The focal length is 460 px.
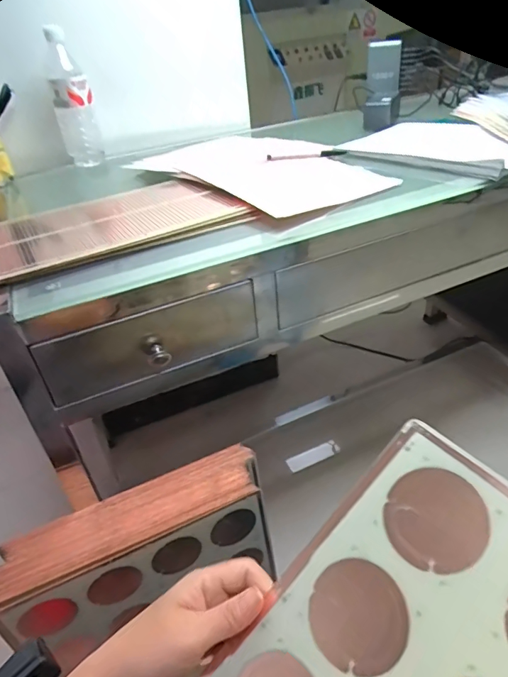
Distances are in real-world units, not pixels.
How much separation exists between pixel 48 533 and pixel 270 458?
64.1 centimetres

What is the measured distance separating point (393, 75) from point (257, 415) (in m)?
0.964

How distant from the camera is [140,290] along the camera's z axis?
475mm

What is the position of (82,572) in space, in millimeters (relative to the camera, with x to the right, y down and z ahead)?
(-199, 271, 529)

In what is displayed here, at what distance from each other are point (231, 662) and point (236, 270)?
14.20 inches

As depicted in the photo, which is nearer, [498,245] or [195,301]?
[195,301]

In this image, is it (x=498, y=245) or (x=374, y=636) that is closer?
(x=374, y=636)

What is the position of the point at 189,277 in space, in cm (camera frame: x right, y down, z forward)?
(-7.0, -6.6, 49.0)

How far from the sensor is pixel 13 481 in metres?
1.223

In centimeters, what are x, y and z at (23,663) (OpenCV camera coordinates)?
(-16.4, 23.1, 32.4)

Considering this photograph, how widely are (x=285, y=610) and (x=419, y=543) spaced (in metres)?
0.103

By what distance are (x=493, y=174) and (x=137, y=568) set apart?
679 millimetres

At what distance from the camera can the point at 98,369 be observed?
52.3 cm

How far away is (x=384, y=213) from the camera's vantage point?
57.4 centimetres

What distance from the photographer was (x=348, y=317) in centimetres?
63.7

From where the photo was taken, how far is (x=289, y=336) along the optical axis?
0.602m

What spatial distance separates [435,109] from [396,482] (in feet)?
3.110

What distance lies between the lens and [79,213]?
0.669m

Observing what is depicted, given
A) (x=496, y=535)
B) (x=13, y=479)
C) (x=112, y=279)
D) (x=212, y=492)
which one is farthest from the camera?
(x=13, y=479)

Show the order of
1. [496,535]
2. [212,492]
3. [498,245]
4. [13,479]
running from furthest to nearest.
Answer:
1. [13,479]
2. [498,245]
3. [212,492]
4. [496,535]

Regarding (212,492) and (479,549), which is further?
(212,492)

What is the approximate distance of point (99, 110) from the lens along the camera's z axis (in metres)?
0.849

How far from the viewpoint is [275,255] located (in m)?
0.531
